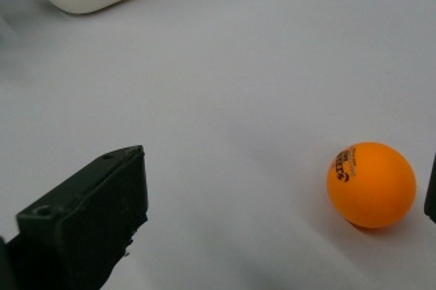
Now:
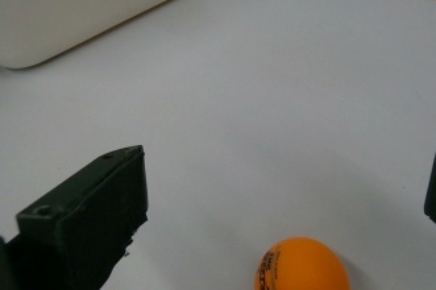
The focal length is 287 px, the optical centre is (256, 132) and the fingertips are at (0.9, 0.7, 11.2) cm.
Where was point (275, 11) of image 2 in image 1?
out of view
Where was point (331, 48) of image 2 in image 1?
[374, 6]
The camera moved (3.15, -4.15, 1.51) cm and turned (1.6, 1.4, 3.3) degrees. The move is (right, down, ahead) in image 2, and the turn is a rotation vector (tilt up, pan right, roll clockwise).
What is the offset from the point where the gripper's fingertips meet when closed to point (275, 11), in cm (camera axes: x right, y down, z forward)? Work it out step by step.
Match in image 1: out of view, so can't triangulate
Estimated depth ~ 31.3 cm
Right of the camera = (x - centre x) * depth / focal length = (275 - 256) * 31.3 / 287 = 2.1 cm
Down from the camera = (y - centre y) * depth / focal length = (11 - 132) * 31.3 / 287 = -13.2 cm
Offset = (right, down, depth) - fingertips = (2.1, -13.2, 31.3) - (0.9, 0.7, 11.2) = (1.2, -13.9, 20.1) cm
Would closing now pinch that exact spot? no
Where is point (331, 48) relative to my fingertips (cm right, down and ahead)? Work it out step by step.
Match in image 1: (374, 6)
Lens distortion: small
Corrected for the turn = (374, 6) rotated by (-1.6, -1.4, -3.3) degrees = (358, 10)
Parallax in y = 10 - 48 = -38 px
Pixels from centre = 10 - 132 = -122 px
Depth = (focal length * move down - pixels from centre * move ahead) / parallax = (287 * (-4.15) - (-122) * 1.51) / (-38) = (-1191.05 - (-184.22)) / (-38) = -1006.83 / (-38) = 26.5 cm
Right of the camera = (x - centre x) * depth / focal length = (331 - 256) * 26.5 / 287 = 6.9 cm
Down from the camera = (y - centre y) * depth / focal length = (48 - 132) * 26.5 / 287 = -7.8 cm
Offset = (right, down, depth) - fingertips = (6.9, -7.8, 26.5) - (0.9, 0.7, 11.2) = (6.0, -8.5, 15.3) cm
Would closing now pinch that exact spot? no
